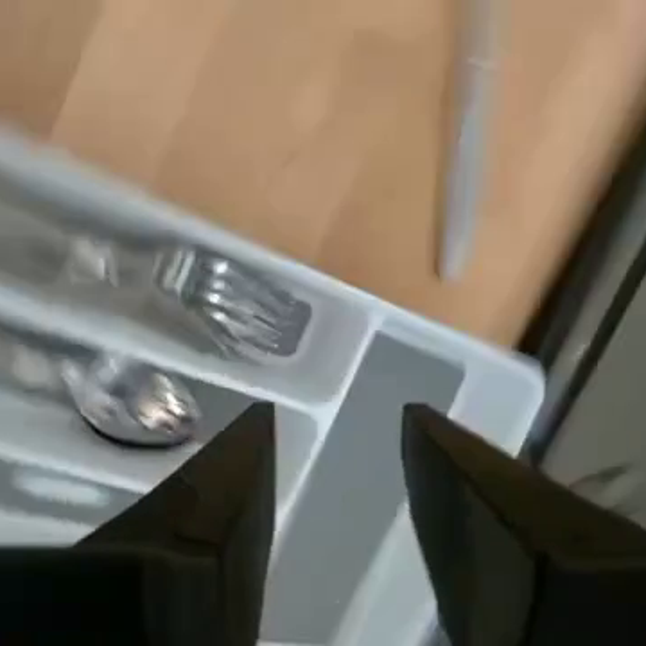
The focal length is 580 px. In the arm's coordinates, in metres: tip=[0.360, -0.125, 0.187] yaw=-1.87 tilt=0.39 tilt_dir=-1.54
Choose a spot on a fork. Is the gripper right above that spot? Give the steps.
Fork: pixel (228, 302)
Spot straight below the gripper: (169, 285)
Gap right in the picture ~ 0.026 m
Gap up in the picture ~ -0.009 m
Picture right, in the arm's axes = (cos(yaw), sin(yaw)) = (cos(-1.87), sin(-1.87)) = (-0.295, -0.956)
Picture up, in the arm's axes = (-sin(yaw), cos(yaw)) = (0.956, -0.295)
Move = gap right * picture right + gap up * picture up = 0.026 * (-0.295, -0.956) + (-0.009) * (0.956, -0.295) = (-0.016, -0.022) m
Goal = tip + move = (0.360, -0.125) + (-0.016, -0.022) = (0.344, -0.147) m
Length of the move = sqrt((-0.016)**2 + (-0.022)**2) = 0.027 m
Lined up (within 0.02 m)? 0.027 >= 0.02, so no
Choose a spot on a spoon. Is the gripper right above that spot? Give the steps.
Spoon: pixel (131, 399)
Spot straight below the gripper: (169, 285)
Gap right in the picture ~ -0.020 m
Gap up in the picture ~ -0.049 m
Picture right, in the arm's axes = (cos(yaw), sin(yaw)) = (cos(-1.87), sin(-1.87)) = (-0.295, -0.956)
Picture up, in the arm's axes = (-sin(yaw), cos(yaw)) = (0.956, -0.295)
Move = gap right * picture right + gap up * picture up = -0.020 * (-0.295, -0.956) + (-0.049) * (0.956, -0.295) = (-0.041, 0.034) m
Goal = tip + move = (0.360, -0.125) + (-0.041, 0.034) = (0.319, -0.091) m
Length of the move = sqrt((-0.041)**2 + 0.034**2) = 0.053 m
Lined up (within 0.02 m)? 0.053 >= 0.02, so no
